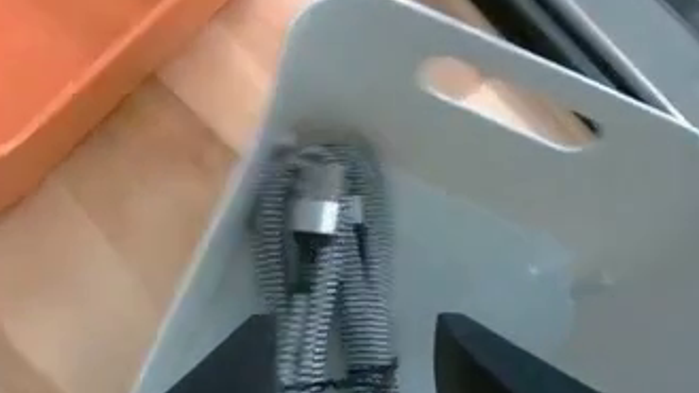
### I want to know how far the grey bin at column 523, row 260 is from the camera.
Depth: 10.2 inches.

### Would point column 644, row 111 be farther from the viewpoint than point column 417, row 311?
no

### Distance of the grey bin at column 523, row 260 relative to point column 56, row 253?
That's roughly 6.6 inches.

### Give the depth of point column 432, row 317 relative to the camera.
It's roughly 9.6 inches from the lens.

### how far away is point column 653, row 300 from the camera in this shot
About 8.5 inches from the camera.

### From the camera, how far is point column 56, row 253?
Maybe 9.0 inches.

